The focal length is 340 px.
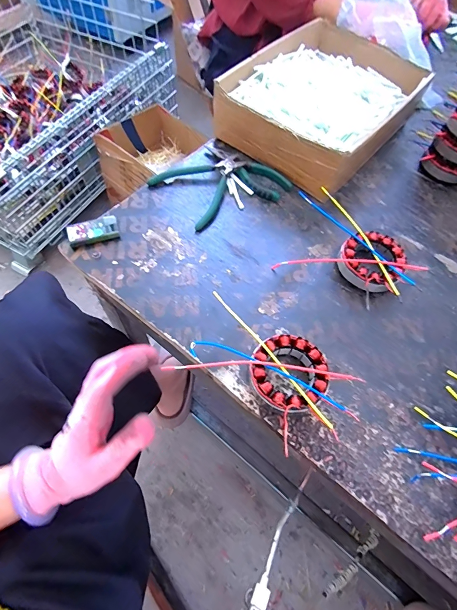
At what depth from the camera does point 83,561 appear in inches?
13.80

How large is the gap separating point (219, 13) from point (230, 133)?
53.9 centimetres

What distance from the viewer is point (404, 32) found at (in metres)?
0.582

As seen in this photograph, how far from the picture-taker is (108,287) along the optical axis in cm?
44.4

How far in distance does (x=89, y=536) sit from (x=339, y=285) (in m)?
0.429

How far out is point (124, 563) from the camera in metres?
0.390

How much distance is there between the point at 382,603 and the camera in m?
0.718

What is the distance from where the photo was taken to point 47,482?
299 millimetres

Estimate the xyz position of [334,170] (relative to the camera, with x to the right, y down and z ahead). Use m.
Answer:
(0.150, -0.190, 0.494)

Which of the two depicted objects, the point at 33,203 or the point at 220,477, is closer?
the point at 220,477

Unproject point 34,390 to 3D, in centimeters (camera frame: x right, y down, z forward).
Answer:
(-20.8, 9.2, 36.3)

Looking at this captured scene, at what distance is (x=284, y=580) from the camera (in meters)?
0.734

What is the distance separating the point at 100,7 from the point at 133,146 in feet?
1.635

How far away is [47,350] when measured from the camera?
1.269 ft

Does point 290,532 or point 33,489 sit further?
point 290,532

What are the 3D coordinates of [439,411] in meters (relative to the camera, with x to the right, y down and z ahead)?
(0.242, 0.122, 0.395)

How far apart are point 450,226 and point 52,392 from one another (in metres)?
0.612

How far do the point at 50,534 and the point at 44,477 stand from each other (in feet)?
0.297

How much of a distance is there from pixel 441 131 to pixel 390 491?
1.774 ft

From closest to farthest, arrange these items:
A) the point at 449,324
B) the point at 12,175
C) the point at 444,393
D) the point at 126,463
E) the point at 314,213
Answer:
1. the point at 126,463
2. the point at 444,393
3. the point at 449,324
4. the point at 314,213
5. the point at 12,175

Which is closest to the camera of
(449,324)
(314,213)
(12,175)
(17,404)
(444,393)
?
(17,404)

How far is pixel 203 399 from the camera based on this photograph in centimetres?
95.3
